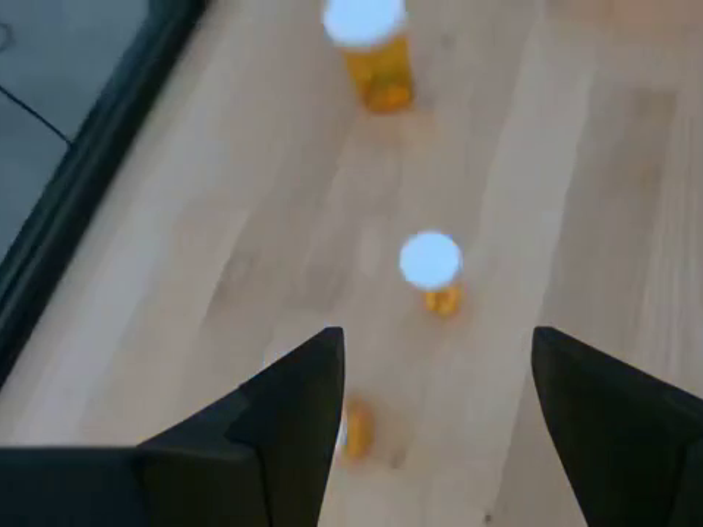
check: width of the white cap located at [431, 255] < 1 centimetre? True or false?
False
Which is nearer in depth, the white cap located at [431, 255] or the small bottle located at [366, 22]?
The white cap
